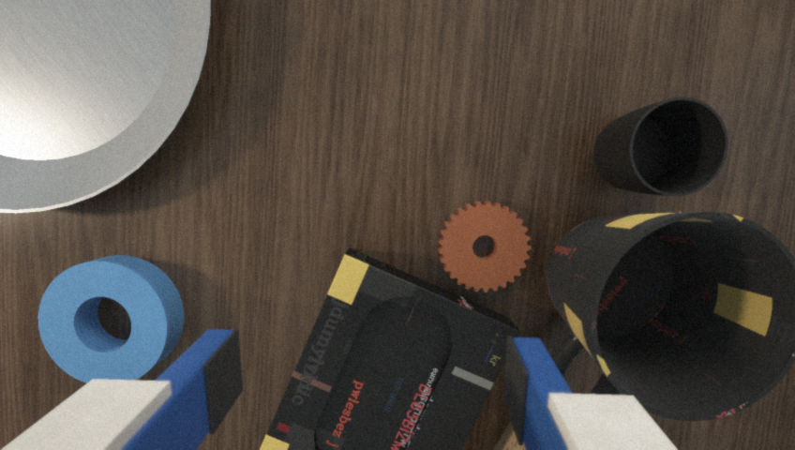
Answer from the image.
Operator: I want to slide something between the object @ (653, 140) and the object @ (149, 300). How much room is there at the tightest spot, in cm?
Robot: 25 cm
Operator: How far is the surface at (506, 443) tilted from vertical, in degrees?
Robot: 0°
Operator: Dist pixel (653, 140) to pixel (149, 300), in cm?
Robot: 29 cm
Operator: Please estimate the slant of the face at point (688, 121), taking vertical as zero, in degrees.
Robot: 2°
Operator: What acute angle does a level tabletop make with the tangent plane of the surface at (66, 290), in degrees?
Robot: 0°
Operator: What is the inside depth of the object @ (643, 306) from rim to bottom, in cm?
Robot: 7 cm
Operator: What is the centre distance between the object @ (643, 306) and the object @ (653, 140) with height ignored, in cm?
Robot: 7 cm
